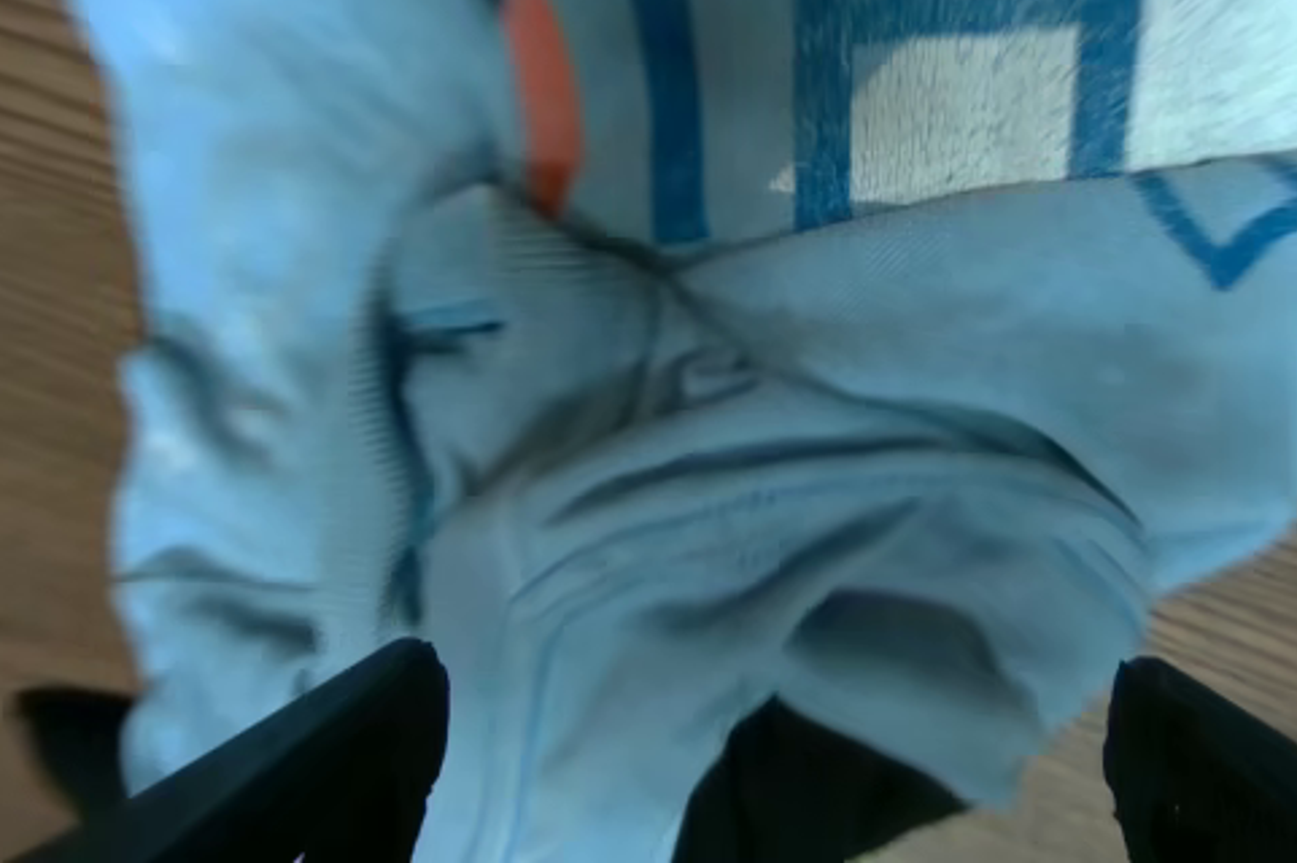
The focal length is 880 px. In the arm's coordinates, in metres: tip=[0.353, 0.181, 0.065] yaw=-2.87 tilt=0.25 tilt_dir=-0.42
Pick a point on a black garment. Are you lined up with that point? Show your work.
Black garment: pixel (807, 799)
Going straight down, the gripper lands at: (822, 543)
Offset right in the picture ≈ -0.004 m
Offset up in the picture ≈ -0.065 m
Picture right, in the arm's axes = (cos(yaw), sin(yaw)) = (cos(-2.87), sin(-2.87)) = (-0.963, -0.268)
Picture up, in the arm's axes = (-sin(yaw), cos(yaw)) = (0.268, -0.963)
Move = offset right · picture right + offset up · picture up = -0.004 · (-0.963, -0.268) + (-0.065) · (0.268, -0.963) = (-0.014, 0.064) m
Goal = tip + move = (0.353, 0.181) + (-0.014, 0.064) = (0.339, 0.245) m
Length of the move = √((-0.014)² + 0.064²) = 0.066 m
Lined up (within 0.02 m)? 0.066 ≥ 0.02, so no
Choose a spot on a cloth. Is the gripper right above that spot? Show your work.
Cloth: pixel (799, 260)
Going straight down, the gripper lands at: (822, 543)
Offset right in the picture ≈ -0.004 m
Offset up in the picture ≈ 0.041 m
Picture right, in the arm's axes = (cos(yaw), sin(yaw)) = (cos(-2.87), sin(-2.87)) = (-0.963, -0.268)
Picture up, in the arm's axes = (-sin(yaw), cos(yaw)) = (0.268, -0.963)
Move = offset right · picture right + offset up · picture up = -0.004 · (-0.963, -0.268) + 0.041 · (0.268, -0.963) = (0.015, -0.038) m
Goal = tip + move = (0.353, 0.181) + (0.015, -0.038) = (0.368, 0.143) m
Length of the move = √(0.015² + (-0.038)²) = 0.041 m
Lined up (within 0.02 m)? 0.041 ≥ 0.02, so no
